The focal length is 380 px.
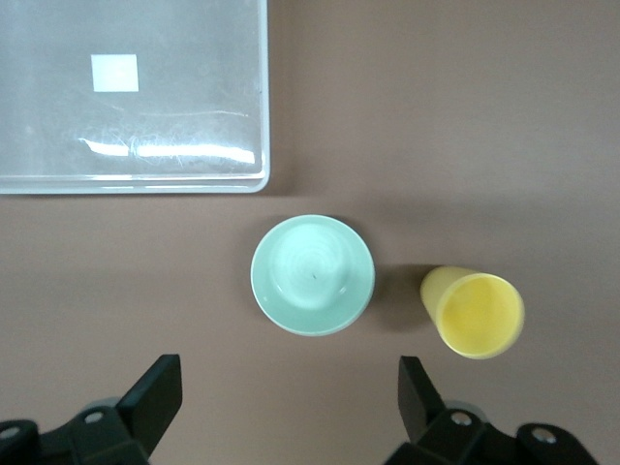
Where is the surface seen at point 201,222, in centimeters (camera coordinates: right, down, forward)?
(-11.8, -1.5, 39.7)

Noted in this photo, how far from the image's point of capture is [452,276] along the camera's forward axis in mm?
349

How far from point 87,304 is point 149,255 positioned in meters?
0.090

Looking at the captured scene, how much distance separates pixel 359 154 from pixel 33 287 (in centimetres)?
37.8

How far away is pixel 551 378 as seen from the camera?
0.427 metres

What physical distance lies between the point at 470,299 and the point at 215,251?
0.275m

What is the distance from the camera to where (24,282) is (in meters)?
0.402

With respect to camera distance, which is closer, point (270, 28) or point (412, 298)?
point (270, 28)

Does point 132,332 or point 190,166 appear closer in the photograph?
point 190,166

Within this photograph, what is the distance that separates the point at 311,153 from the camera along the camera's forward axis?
388 millimetres

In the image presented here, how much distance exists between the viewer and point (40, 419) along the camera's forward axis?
16.72 inches

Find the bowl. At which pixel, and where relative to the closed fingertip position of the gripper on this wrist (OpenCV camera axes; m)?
(312, 273), offset (0.010, -0.022, 0.240)

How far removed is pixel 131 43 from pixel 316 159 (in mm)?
216

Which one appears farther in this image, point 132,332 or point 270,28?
point 132,332

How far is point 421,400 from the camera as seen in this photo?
0.379ft

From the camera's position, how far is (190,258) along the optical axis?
40.2 centimetres

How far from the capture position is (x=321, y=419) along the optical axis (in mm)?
431

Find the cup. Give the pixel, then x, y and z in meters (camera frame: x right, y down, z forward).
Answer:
(475, 312), at (0.168, 0.079, 0.388)

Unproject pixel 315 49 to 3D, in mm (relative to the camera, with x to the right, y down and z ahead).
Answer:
(2, -186, 373)
